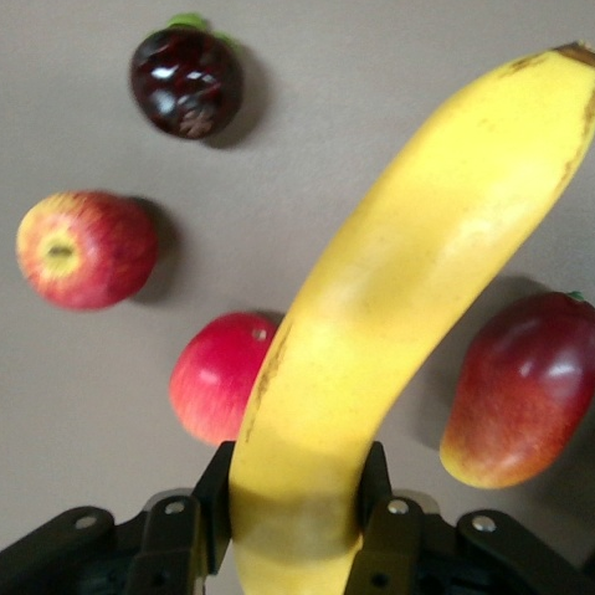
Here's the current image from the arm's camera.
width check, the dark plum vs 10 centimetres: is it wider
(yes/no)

no

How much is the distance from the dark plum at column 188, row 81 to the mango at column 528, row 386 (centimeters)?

23.2 centimetres

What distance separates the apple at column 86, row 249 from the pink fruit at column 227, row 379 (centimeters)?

11.0 centimetres

